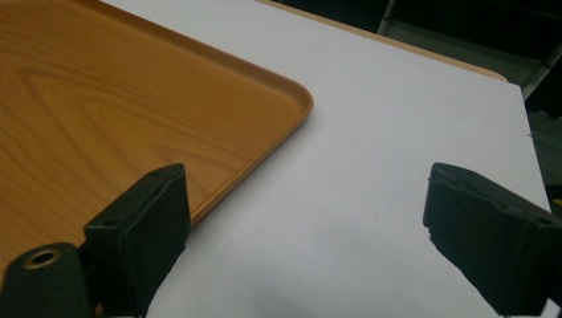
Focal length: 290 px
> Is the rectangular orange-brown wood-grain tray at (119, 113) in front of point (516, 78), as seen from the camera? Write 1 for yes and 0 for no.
1
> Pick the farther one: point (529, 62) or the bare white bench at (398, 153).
It's point (529, 62).
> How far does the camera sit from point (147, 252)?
Maybe 6.7 centimetres.
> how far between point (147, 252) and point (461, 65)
I'd say 50.5 centimetres.
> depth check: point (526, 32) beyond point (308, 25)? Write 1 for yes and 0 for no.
1
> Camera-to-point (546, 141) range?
It's roughly 163.8 centimetres from the lens.
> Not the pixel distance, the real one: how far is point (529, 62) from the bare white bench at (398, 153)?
Straight line: 166.8 centimetres.
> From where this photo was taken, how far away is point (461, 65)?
Estimated at 43.4 centimetres.
